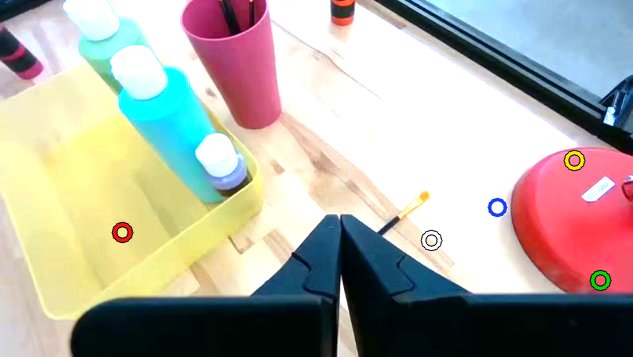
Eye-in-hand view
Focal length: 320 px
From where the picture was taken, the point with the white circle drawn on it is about 29.4 centimeters away.
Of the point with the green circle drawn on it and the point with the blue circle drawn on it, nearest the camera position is the point with the green circle drawn on it.
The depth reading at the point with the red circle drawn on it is 32.0 centimeters.
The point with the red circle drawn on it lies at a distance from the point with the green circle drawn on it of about 41.8 centimeters.
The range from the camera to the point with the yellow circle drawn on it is 29.4 centimeters.
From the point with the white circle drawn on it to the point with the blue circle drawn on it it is 7.4 centimeters.
